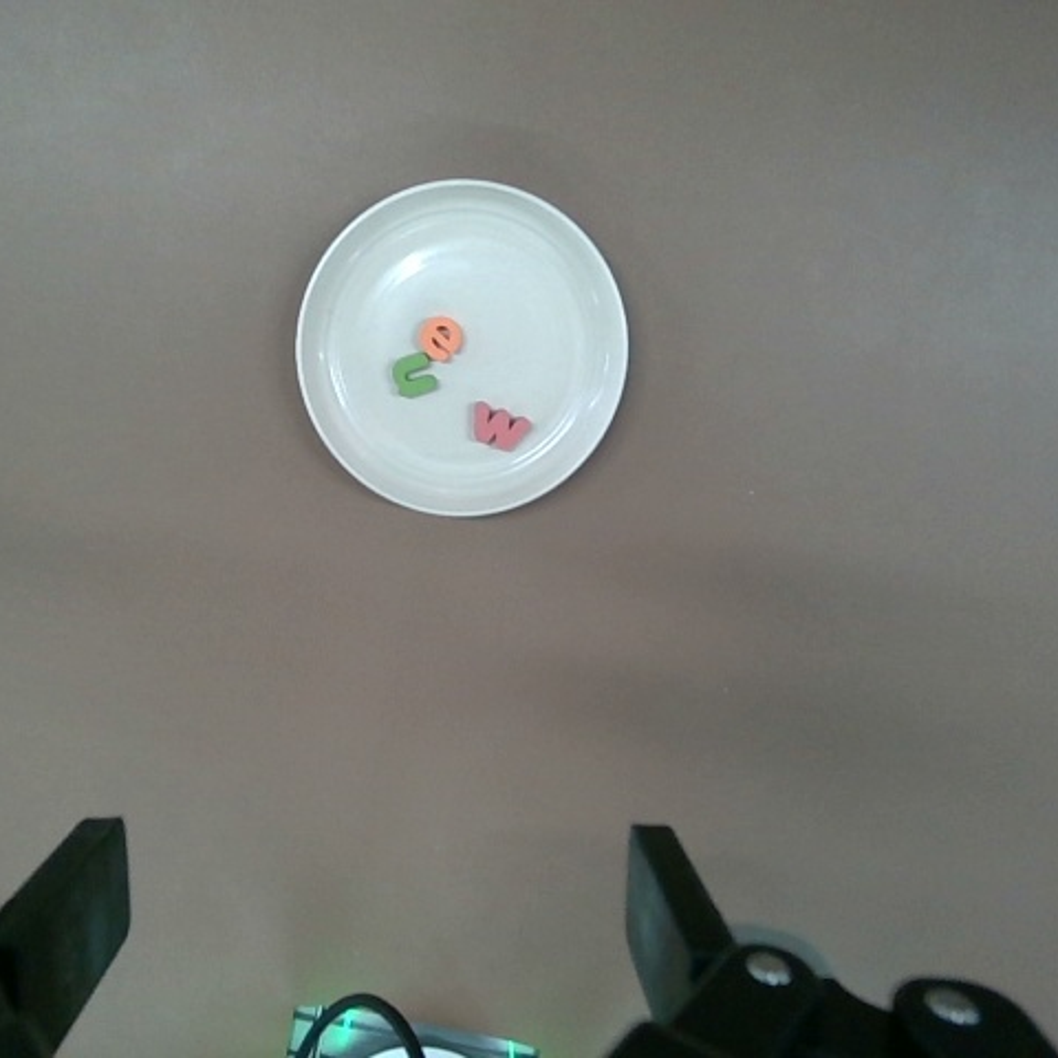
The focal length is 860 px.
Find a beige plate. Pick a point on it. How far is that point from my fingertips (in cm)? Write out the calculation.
Where the fingertips would meet: at (385, 842), depth ≈ 16.4 cm
Beige plate: at (373, 289), depth ≈ 52.0 cm
Ahead = object depth − fingertip depth = 52.0 − 16.4 = 35.6 cm
Right of the fingertips ≈ -3.1 cm
Down from the fingertips ≈ -20.8 cm
Straight-line distance = √(ahead² + right² + down²) = √(35.6² + (-3.1)² + (-20.8)²) = 41.3 cm
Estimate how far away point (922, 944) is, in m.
0.62
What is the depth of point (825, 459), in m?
0.54
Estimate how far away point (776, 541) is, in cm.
55.7
